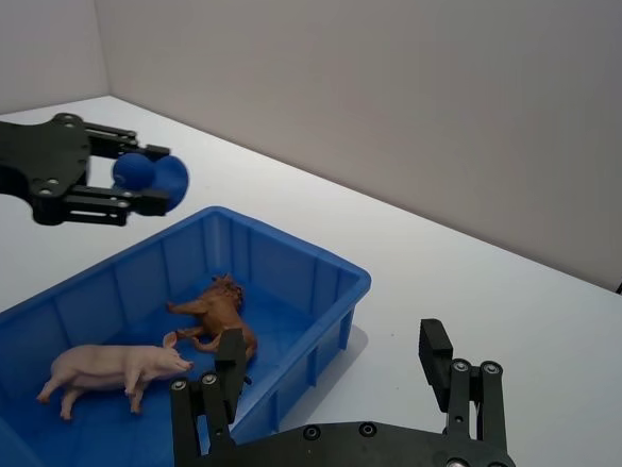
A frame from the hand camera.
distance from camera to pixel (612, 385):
346 millimeters.
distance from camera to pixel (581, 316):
416 millimeters.
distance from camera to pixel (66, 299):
299 millimeters.
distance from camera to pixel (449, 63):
469 millimeters.
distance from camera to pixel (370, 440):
109 millimeters.
